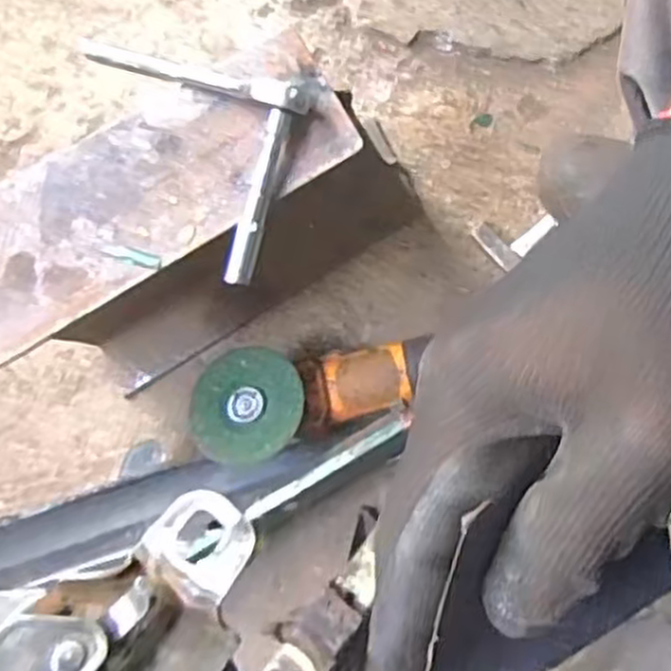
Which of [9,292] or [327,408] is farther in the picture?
[327,408]

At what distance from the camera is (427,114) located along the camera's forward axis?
79.7 cm

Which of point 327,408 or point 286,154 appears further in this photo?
point 327,408

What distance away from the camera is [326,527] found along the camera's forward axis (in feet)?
2.567

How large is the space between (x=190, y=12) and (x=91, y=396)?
0.433m

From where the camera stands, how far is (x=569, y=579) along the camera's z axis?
20.4cm

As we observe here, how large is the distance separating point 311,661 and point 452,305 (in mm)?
324

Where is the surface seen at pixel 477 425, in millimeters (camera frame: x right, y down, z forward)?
(38, 21, 199)

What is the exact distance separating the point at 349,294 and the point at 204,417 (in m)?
0.190

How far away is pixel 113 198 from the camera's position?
0.586 meters

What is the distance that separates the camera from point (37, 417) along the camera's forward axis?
0.868 m

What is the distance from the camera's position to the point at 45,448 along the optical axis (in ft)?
2.826

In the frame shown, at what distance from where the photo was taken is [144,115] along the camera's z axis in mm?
590

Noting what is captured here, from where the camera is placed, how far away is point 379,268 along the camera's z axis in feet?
2.622

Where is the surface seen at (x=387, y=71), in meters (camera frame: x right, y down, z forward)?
(0.058, -0.301, 0.809)

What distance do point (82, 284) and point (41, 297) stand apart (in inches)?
1.19

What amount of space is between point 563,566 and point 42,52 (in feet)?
2.879

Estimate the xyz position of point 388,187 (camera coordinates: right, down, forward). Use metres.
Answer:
(0.059, -0.163, 0.793)

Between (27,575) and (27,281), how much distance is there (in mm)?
358

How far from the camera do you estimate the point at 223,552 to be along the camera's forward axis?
25.5cm
